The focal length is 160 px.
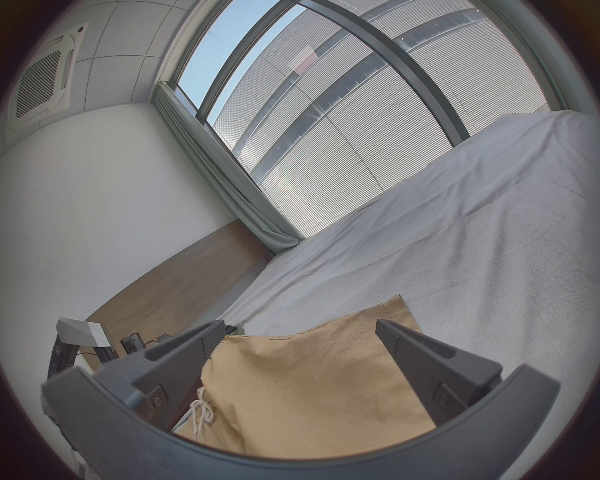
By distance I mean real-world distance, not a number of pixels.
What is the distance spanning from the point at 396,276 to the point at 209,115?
6.357 feet

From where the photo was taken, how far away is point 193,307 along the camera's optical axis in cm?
82.1

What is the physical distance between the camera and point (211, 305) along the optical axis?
2.952ft

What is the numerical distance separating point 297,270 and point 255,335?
1.067 feet

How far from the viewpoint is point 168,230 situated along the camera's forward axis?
0.938m

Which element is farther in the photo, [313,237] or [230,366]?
[313,237]

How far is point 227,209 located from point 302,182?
718 millimetres

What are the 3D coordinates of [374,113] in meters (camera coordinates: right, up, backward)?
(0.464, 0.776, -0.782)

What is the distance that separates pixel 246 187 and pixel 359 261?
1.082 metres

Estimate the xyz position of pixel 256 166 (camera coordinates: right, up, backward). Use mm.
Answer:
(-353, 612, -1246)

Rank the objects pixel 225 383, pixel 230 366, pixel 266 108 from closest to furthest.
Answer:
pixel 225 383 → pixel 230 366 → pixel 266 108

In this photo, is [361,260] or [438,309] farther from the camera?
[361,260]

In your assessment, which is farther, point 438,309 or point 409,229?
point 409,229

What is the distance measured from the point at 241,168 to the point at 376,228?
45.94 inches

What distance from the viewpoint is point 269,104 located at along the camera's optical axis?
3.263 ft

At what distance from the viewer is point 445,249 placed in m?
0.218

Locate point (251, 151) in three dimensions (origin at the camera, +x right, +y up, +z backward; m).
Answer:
(-0.394, 0.735, -1.208)

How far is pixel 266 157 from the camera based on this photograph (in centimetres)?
118.4

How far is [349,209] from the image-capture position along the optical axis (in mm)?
1102

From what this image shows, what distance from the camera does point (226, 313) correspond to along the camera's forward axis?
2.618 feet

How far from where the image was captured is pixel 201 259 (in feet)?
3.285

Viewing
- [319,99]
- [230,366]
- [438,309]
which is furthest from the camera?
[319,99]

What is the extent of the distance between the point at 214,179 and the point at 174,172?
0.390 metres
